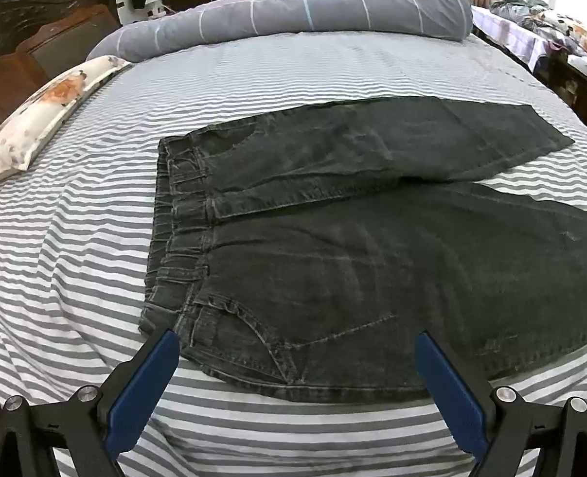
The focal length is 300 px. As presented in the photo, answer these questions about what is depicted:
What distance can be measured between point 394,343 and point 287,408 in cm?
10.7

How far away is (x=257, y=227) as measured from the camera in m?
0.32

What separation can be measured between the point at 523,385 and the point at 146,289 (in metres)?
0.40

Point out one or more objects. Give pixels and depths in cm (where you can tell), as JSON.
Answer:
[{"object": "grey-and-white striped sheet", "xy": [246, 460], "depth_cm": 19.9}, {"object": "rolled grey duvet", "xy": [294, 13], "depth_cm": 81.3}, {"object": "floral pillow", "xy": [37, 120]}]

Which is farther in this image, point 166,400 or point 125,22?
point 125,22

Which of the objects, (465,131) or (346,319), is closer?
(346,319)

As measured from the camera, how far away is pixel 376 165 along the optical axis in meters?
0.34

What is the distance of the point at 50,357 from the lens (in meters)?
0.24

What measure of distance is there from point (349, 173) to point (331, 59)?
0.48 m

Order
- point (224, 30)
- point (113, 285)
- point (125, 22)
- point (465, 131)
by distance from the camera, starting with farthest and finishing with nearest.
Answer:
point (125, 22)
point (224, 30)
point (465, 131)
point (113, 285)

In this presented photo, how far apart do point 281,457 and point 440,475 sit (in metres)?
0.14

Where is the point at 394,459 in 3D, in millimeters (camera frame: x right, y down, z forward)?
(83, 182, 188)

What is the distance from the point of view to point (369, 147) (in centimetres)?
37.6

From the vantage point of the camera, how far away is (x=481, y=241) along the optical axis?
11.20 inches

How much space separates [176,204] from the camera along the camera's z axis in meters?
0.35

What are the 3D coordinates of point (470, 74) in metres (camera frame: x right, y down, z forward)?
(0.458, -0.432, 0.599)

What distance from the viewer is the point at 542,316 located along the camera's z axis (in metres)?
0.23

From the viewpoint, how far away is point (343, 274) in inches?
10.76
